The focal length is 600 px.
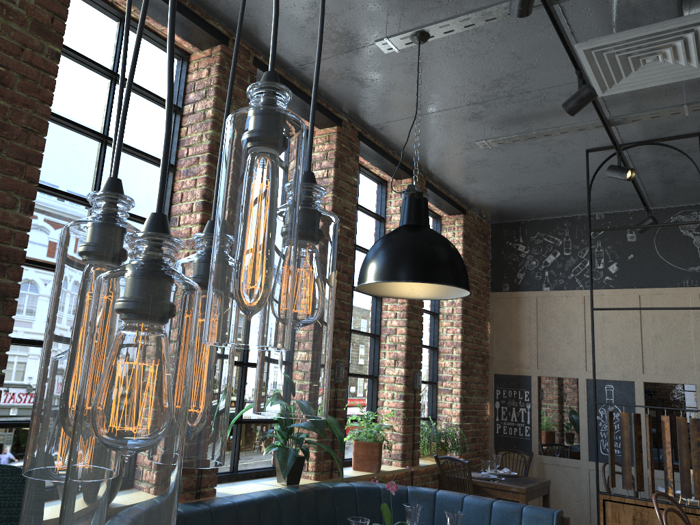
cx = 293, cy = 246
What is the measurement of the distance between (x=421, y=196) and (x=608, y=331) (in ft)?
13.3

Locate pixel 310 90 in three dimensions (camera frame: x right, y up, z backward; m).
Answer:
(0.11, 1.04, -4.01)

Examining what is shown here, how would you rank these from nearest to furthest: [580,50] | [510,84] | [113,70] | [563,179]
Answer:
1. [580,50]
2. [113,70]
3. [510,84]
4. [563,179]

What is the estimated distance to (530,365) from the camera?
6.23 meters

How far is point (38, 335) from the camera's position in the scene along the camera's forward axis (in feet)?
8.70

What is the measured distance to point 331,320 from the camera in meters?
0.63

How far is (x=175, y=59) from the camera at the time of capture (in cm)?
343

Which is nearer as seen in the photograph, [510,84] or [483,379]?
[510,84]

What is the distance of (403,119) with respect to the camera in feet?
14.3

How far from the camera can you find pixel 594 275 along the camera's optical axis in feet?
19.9

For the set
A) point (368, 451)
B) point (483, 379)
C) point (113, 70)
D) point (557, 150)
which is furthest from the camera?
point (483, 379)

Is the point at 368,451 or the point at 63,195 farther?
the point at 368,451

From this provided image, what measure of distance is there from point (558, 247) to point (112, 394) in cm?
661

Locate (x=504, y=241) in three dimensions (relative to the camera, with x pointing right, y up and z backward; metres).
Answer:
(2.35, 0.06, -6.69)

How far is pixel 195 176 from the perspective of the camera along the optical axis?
3217 mm

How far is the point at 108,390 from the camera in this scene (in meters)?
0.40

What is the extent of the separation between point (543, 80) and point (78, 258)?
12.3 feet

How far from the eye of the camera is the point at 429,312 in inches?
234

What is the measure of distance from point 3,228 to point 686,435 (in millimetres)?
4200

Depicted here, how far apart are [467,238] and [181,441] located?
6.09 meters

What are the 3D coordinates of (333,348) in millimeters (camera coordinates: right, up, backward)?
(278, -681, -4047)

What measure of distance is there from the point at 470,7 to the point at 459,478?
3.57m

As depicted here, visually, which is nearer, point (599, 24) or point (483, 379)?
point (599, 24)
